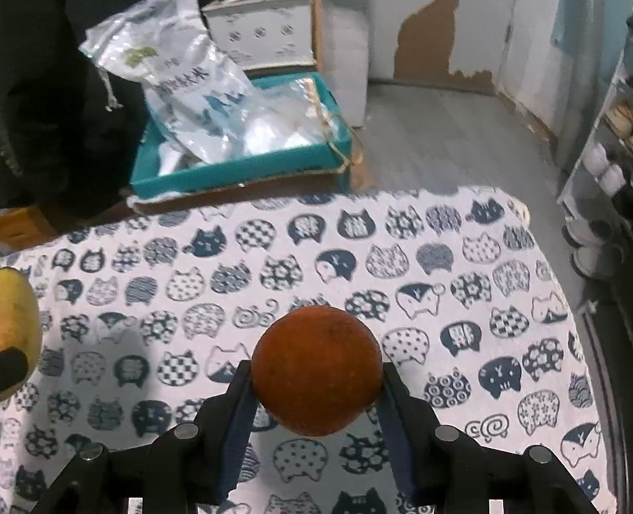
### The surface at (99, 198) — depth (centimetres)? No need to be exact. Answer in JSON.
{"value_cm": 74}

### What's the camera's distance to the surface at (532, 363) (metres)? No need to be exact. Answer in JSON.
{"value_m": 0.23}

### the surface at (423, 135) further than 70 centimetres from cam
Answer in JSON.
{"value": true}

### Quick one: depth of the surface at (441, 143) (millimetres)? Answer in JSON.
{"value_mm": 1121}

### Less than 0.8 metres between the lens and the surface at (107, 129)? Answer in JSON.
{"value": true}

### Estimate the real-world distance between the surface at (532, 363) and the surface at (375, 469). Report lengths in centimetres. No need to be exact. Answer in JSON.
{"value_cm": 16}

